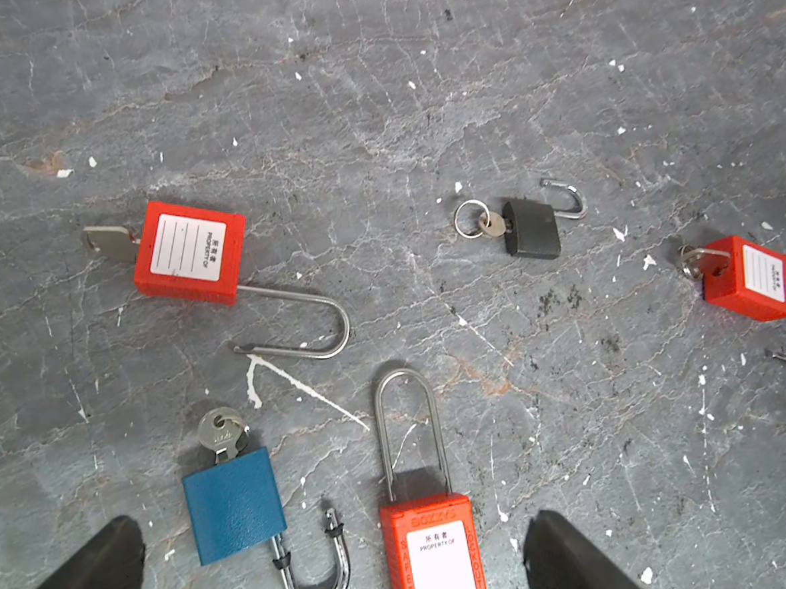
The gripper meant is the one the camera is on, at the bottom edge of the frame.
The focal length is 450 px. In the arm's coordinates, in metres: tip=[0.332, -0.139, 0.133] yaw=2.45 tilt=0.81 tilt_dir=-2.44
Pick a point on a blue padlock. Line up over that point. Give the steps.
Blue padlock: pixel (235, 508)
Where the gripper would land: (284, 501)
Gap right in the image ~ -0.022 m
Gap up in the image ~ -0.002 m
Image right, in the arm's axes = (cos(yaw), sin(yaw)) = (cos(2.45), sin(2.45)) = (-0.770, 0.638)
Image up, in the arm's axes = (-sin(yaw), cos(yaw)) = (-0.638, -0.770)
Move = gap right * image right + gap up * image up = -0.022 * (-0.770, 0.638) + (-0.002) * (-0.638, -0.770) = (0.018, -0.012) m
Goal = tip + move = (0.332, -0.139) + (0.018, -0.012) = (0.350, -0.151) m
Length of the move = sqrt(0.018**2 + (-0.012)**2) = 0.022 m
Lined up already (within 0.02 m)? 0.022 >= 0.02, so no
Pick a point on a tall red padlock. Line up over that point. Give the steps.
Tall red padlock: pixel (436, 562)
Where the gripper would land: (284, 501)
Gap right in the image ~ 0.065 m
Gap up in the image ~ -0.024 m
Image right, in the arm's axes = (cos(yaw), sin(yaw)) = (cos(2.45), sin(2.45)) = (-0.770, 0.638)
Image up, in the arm's axes = (-sin(yaw), cos(yaw)) = (-0.638, -0.770)
Move = gap right * image right + gap up * image up = 0.065 * (-0.770, 0.638) + (-0.024) * (-0.638, -0.770) = (-0.035, 0.060) m
Goal = tip + move = (0.332, -0.139) + (-0.035, 0.060) = (0.297, -0.079) m
Length of the move = sqrt((-0.035)**2 + 0.060**2) = 0.069 m
Lined up already (within 0.02 m)? 0.069 >= 0.02, so no
